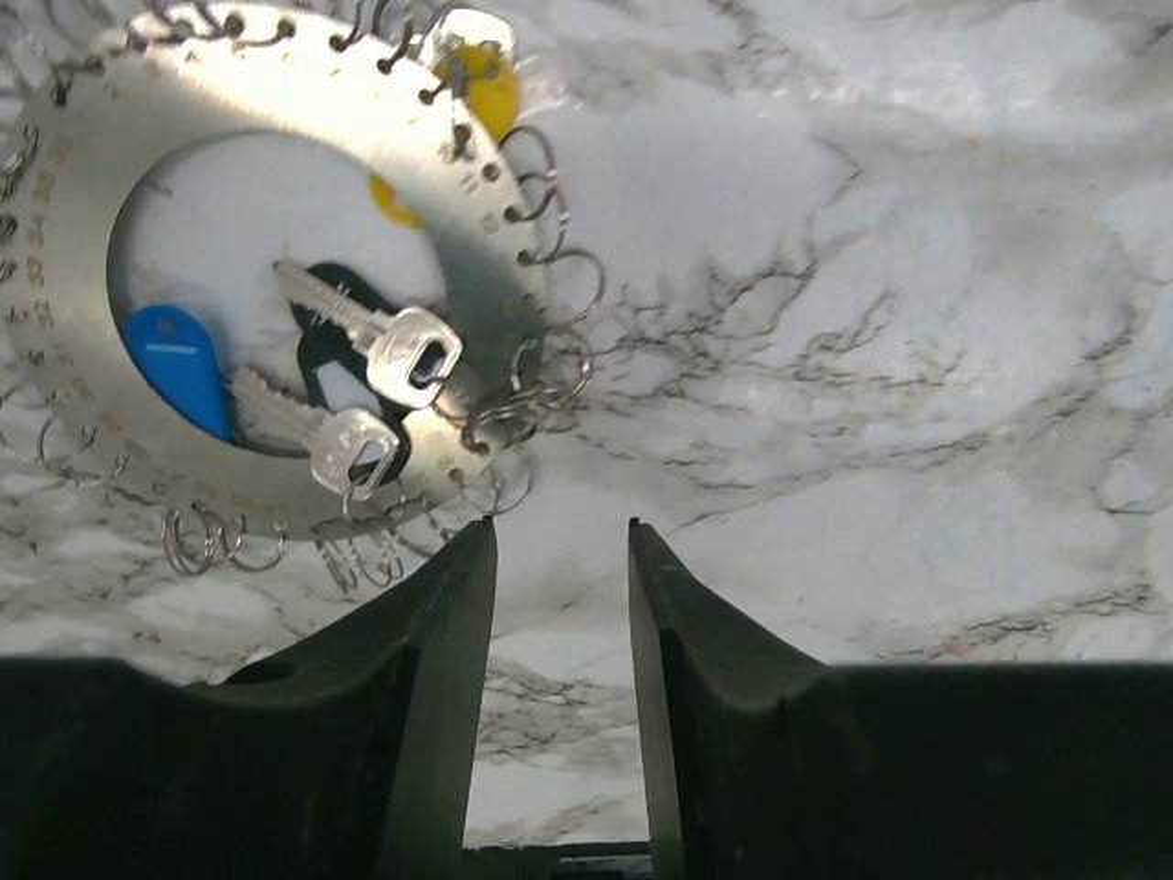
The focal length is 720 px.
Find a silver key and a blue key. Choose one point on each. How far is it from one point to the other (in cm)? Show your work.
Silver key: pixel (409, 347), depth ≈ 19.7 cm
Blue key: pixel (173, 352), depth ≈ 19.0 cm
Difference in the image plane ≈ 6.2 cm
Depth difference = 19.7 − 19.0 = 0.7 cm
Distance = √(difference in the image plane² + depth difference²) = √(6.2² + 0.7²) = 6.2 cm
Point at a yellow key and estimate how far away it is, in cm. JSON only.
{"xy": [495, 87], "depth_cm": 17.8}
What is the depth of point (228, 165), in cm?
18.2
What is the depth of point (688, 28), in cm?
17.8
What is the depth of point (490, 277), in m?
0.196
